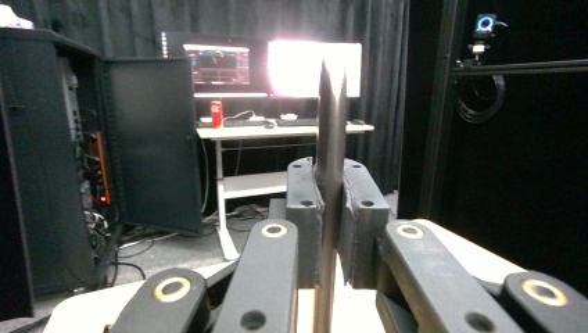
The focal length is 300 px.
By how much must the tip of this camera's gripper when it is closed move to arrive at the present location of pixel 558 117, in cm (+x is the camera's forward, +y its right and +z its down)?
(102.1, 99.0, -20.0)

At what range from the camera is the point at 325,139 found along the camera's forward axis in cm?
8.9

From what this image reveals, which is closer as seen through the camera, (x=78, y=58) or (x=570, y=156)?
(x=570, y=156)

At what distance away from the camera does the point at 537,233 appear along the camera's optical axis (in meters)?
1.236

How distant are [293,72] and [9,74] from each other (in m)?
1.322

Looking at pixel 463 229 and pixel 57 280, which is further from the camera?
pixel 463 229

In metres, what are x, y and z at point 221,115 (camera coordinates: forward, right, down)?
(1.542, -0.379, -0.266)

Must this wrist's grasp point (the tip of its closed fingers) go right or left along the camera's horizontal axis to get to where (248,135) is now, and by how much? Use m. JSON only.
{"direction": "left", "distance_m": 0.238}

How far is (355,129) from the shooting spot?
5.680 ft

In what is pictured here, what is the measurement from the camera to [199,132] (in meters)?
1.494

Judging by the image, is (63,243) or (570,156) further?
(63,243)

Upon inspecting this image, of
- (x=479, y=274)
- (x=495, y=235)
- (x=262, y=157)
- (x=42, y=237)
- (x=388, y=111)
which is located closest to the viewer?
(x=479, y=274)

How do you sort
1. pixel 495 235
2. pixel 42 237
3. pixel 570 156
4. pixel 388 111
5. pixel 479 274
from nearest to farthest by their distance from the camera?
1. pixel 479 274
2. pixel 570 156
3. pixel 42 237
4. pixel 495 235
5. pixel 388 111

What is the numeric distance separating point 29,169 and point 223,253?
3.244ft

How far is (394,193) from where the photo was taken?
283.6 cm

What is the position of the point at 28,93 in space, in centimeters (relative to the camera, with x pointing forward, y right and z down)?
(111.9, -99.9, -27.8)

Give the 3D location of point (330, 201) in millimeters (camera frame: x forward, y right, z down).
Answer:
(92, 11, 10)

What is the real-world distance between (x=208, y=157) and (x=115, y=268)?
835mm

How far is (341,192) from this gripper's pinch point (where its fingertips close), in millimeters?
21

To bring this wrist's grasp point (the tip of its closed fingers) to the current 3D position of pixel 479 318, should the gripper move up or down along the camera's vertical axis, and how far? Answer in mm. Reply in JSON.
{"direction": "down", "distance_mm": 18}

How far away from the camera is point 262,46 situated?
180.6 cm

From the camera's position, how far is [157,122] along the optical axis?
64.23 inches

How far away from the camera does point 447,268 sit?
6.0 centimetres

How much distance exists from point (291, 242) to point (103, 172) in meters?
2.012

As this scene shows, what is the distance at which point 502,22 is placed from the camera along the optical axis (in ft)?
4.267

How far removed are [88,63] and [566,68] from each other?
2145mm

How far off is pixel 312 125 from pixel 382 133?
42.47 inches
